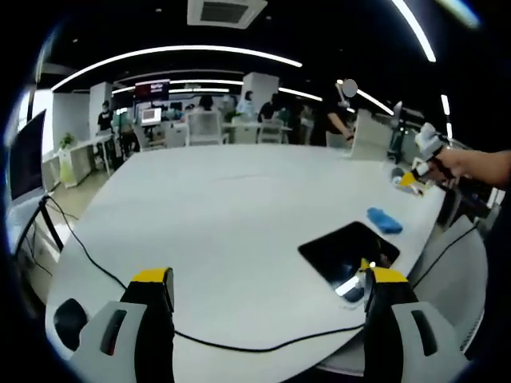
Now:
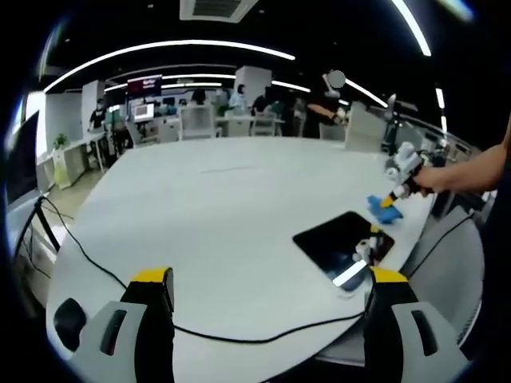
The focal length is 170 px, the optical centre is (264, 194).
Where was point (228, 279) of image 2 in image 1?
[233, 288]
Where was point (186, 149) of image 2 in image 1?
[193, 155]
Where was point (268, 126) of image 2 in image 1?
[275, 133]
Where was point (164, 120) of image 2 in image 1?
[172, 125]
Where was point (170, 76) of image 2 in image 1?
[178, 80]
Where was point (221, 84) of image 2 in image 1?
[228, 91]
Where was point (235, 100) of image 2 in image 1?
[243, 107]
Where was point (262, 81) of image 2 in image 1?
[269, 88]
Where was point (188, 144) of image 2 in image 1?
[194, 149]
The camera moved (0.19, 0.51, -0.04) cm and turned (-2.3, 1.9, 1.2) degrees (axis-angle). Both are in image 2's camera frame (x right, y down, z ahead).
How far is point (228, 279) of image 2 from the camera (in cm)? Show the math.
Same point in image 1: (233, 288)
Lens distortion: too large to triangulate
Estimated depth ≈ 23.0 cm
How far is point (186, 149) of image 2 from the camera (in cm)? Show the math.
Same point in image 1: (193, 155)
Lens distortion: too large to triangulate
Estimated depth ≈ 83.7 cm
